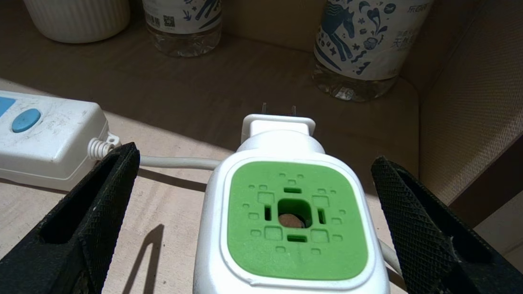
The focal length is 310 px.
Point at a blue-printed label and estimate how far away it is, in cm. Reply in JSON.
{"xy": [368, 28], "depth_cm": 20.4}
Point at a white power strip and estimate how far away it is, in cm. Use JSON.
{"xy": [31, 139], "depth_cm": 17.2}
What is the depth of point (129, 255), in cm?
16.3
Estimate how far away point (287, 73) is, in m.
0.281
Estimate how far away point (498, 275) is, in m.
0.069
